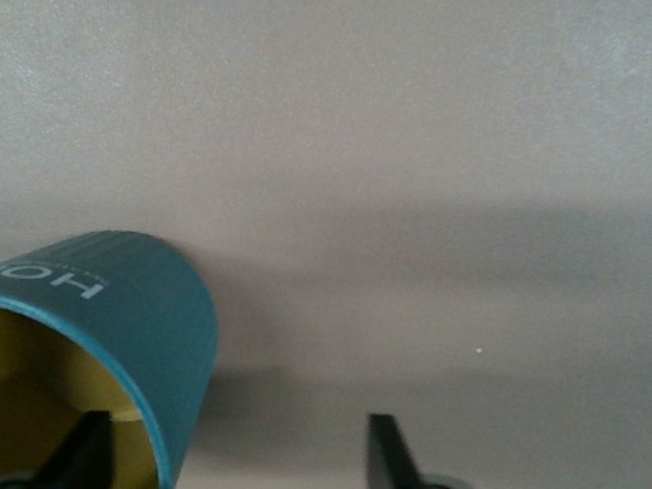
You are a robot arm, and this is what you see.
> What distance separates the cup located at (x=128, y=304) from the camera in inches?
5.1
> What distance separates the surface at (x=439, y=95) from the camera in inches?
7.7
> What distance separates the surface at (x=593, y=427) from the camera in inches?
8.7
> What distance separates the surface at (x=262, y=171) from the camera in inches?
7.7
> What distance separates the surface at (x=549, y=252) from the camera in inches?
8.2
